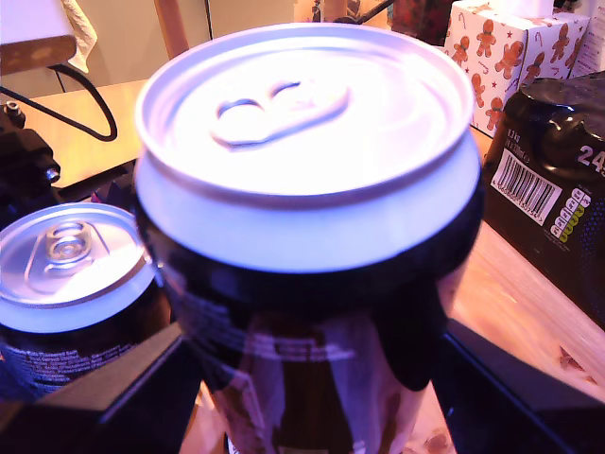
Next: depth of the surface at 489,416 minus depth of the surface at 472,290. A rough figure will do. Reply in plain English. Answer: Depth difference is -24 cm.
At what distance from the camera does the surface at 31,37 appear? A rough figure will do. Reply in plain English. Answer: The surface at 31,37 sits about 15 cm away.
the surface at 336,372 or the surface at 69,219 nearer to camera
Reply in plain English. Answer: The surface at 336,372 is in front.
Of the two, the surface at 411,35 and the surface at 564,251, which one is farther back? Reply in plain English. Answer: Farther: the surface at 411,35
